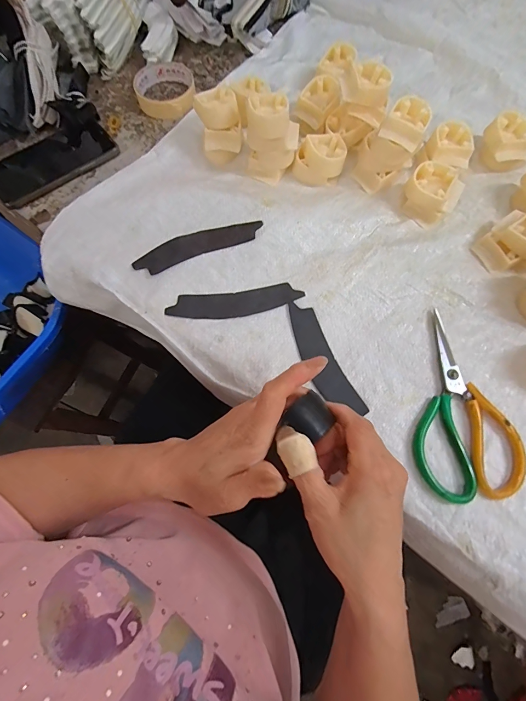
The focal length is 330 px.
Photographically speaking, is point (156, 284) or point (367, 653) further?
point (156, 284)

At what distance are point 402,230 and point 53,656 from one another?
48.4 centimetres

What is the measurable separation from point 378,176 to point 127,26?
445 millimetres

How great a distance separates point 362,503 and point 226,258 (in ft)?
0.965

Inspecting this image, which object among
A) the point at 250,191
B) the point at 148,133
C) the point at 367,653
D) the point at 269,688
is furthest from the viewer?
the point at 148,133

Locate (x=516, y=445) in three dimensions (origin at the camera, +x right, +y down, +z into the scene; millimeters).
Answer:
(248, 93, 322)

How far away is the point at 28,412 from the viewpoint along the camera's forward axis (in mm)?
603

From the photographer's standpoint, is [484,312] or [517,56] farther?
[517,56]

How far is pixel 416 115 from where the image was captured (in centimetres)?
37.3

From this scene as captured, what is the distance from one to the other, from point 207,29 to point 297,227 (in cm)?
38.1

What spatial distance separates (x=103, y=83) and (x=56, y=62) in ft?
0.220

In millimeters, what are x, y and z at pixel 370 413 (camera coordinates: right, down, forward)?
(112, 66, 341)

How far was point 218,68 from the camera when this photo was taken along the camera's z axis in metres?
0.514

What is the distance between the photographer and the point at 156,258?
1.257ft

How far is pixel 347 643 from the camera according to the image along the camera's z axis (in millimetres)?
229

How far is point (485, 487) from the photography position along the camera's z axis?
0.317 m

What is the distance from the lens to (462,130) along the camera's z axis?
0.418 m

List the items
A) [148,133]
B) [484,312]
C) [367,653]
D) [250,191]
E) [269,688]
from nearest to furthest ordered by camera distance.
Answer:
[367,653]
[269,688]
[484,312]
[250,191]
[148,133]

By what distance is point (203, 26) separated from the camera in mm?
513

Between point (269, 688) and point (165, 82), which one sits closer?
point (269, 688)

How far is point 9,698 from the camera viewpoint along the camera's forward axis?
15.2 centimetres

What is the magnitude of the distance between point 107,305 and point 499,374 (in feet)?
1.513

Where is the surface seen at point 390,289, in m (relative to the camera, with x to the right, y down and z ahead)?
(0.149, -0.071, 0.383)
